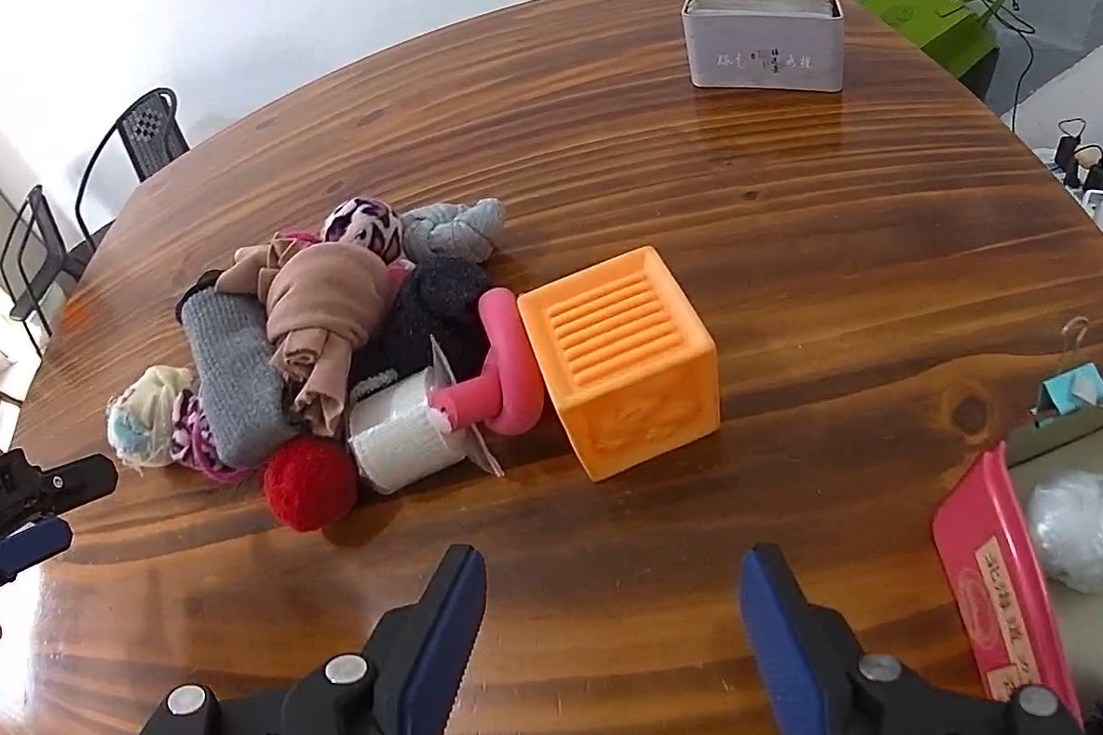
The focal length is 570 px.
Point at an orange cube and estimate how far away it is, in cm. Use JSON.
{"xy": [624, 352], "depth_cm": 18.0}
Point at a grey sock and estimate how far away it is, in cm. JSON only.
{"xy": [241, 402], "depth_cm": 19.9}
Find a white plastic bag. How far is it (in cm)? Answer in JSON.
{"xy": [1090, 546], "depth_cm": 12.7}
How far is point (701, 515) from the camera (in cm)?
20.0
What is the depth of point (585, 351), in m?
0.184
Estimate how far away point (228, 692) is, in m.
0.193
